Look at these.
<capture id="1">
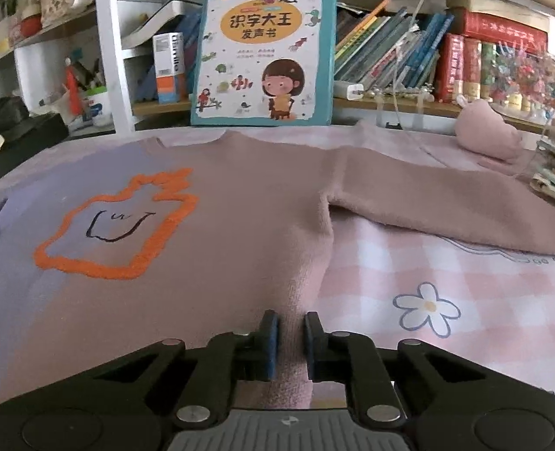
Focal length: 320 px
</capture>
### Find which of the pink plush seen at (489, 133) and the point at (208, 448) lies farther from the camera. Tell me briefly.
The pink plush seen at (489, 133) is deeper.

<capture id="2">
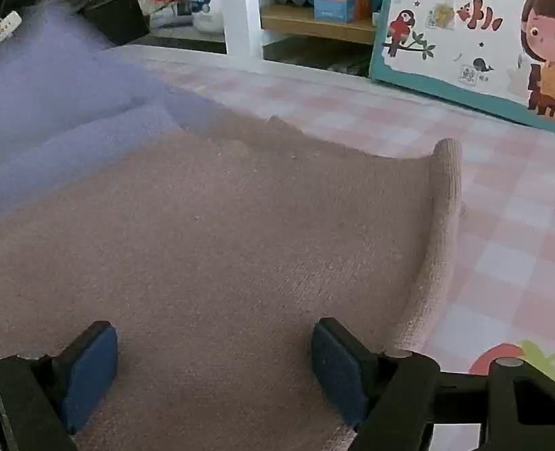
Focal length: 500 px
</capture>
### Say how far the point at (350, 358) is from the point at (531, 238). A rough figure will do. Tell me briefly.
Just about 17 cm.

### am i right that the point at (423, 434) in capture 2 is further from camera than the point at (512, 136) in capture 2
no

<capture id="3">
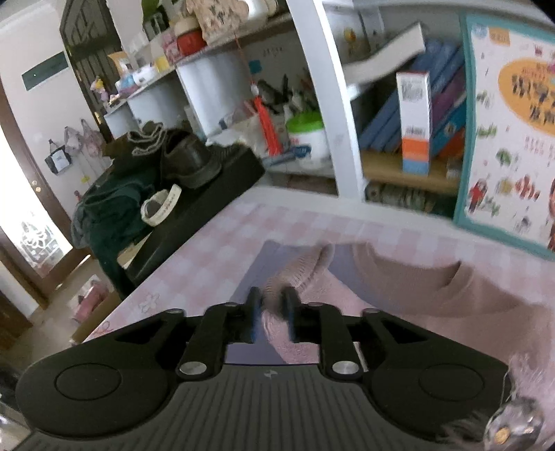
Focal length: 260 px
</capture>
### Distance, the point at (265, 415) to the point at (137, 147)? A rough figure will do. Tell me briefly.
roughly 60 cm

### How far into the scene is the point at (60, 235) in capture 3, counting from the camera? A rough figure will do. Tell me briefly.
Roughly 198 cm.

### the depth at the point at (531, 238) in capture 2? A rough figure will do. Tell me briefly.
24 cm or so.

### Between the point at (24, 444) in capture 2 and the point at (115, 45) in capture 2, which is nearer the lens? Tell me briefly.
The point at (24, 444) in capture 2 is closest.

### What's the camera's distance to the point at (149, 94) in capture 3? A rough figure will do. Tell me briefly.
82 cm from the camera.

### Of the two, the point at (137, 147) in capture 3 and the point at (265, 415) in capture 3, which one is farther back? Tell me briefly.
My answer is the point at (137, 147) in capture 3.

